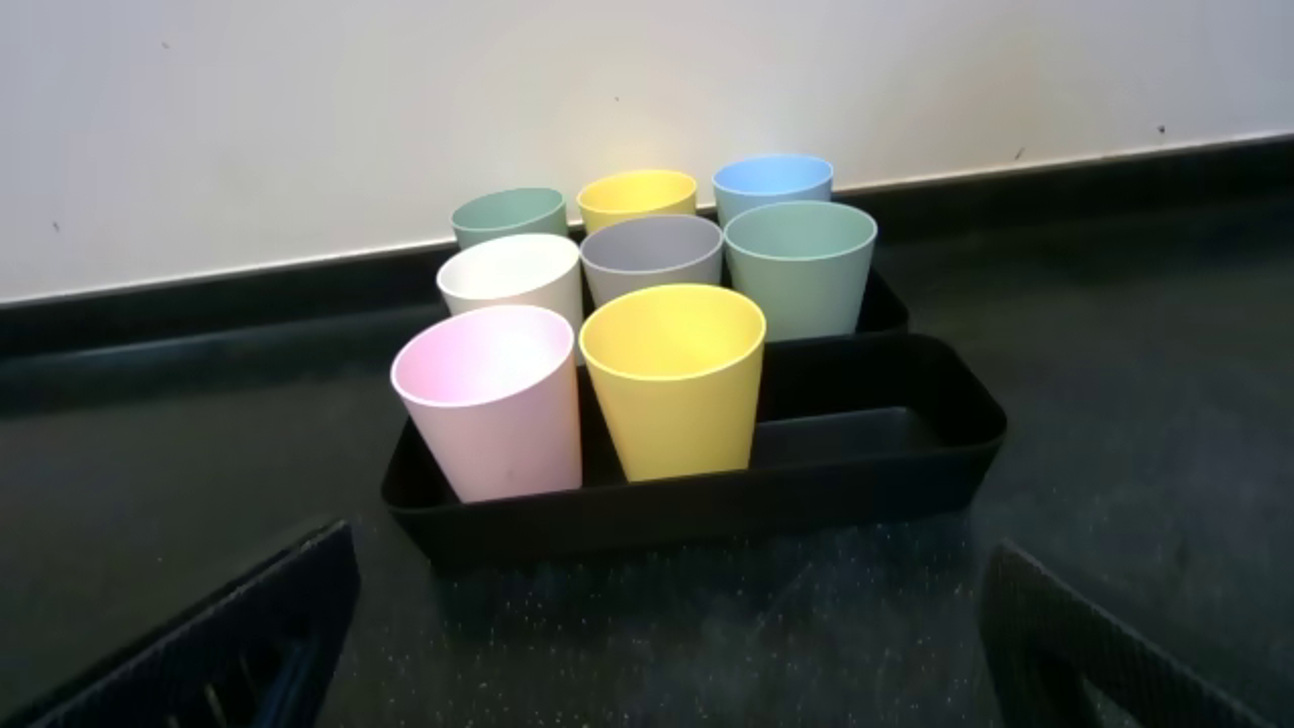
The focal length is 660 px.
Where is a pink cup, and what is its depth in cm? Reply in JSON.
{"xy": [482, 371], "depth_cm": 29.9}
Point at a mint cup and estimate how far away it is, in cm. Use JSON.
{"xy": [797, 243], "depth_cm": 35.9}
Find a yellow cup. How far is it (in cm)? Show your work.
Location: (672, 340)
Endpoints: (667, 285), (689, 474)
Size in pixels = sqrt((689 - 667)^2 + (474 - 285)^2) = 190 px
Real size ≈ 8.3 cm
Depth = focal length * real size / size in pixels = 660 * 8.3 / 190 = 28.8 cm
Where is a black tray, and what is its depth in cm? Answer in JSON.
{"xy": [882, 421], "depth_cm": 32.6}
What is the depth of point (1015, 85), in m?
0.443
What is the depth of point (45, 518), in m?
0.355
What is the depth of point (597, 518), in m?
0.267
